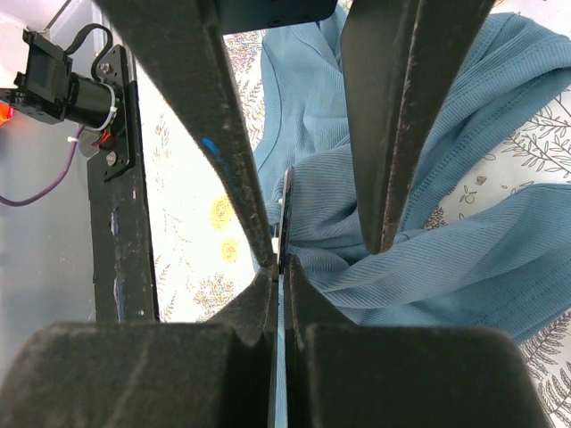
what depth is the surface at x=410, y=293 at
19.2 cm
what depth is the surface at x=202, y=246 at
36.5 cm
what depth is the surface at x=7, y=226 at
68.9 cm
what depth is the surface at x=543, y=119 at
21.2 cm
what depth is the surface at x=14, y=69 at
35.8 cm
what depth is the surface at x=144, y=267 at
41.7 cm
